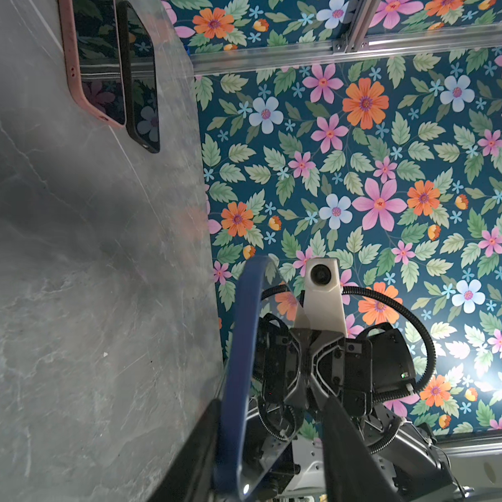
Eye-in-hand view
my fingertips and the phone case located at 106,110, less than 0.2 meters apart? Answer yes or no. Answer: No.
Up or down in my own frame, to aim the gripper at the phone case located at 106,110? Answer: Up.
